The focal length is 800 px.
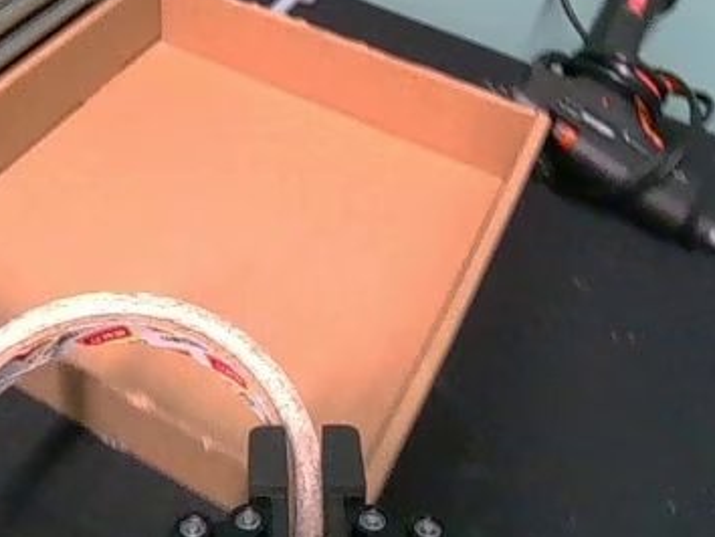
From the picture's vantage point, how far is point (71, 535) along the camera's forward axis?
0.23 meters

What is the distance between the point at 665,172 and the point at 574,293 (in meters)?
0.06

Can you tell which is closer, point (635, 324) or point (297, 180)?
point (635, 324)

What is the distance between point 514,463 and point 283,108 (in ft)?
0.63

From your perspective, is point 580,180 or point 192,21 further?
point 192,21

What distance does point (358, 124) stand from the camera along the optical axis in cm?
37.5

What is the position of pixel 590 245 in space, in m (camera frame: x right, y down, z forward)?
(0.098, -0.011, 0.348)

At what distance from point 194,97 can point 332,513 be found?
25.5 cm

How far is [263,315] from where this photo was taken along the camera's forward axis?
0.29 meters

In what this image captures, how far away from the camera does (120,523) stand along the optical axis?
240 mm

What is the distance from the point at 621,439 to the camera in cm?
28.8

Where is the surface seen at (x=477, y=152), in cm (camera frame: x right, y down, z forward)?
(5.3, -5.3, 36.1)

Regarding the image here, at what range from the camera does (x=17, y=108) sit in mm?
310

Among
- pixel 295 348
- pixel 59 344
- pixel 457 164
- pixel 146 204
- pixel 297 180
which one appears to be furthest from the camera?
pixel 457 164

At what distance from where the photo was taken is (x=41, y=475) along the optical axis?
24.4 cm

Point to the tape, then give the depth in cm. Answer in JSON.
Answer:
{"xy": [112, 317], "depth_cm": 18.8}

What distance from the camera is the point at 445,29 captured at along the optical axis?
1.464ft

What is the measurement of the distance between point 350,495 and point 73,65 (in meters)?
0.25
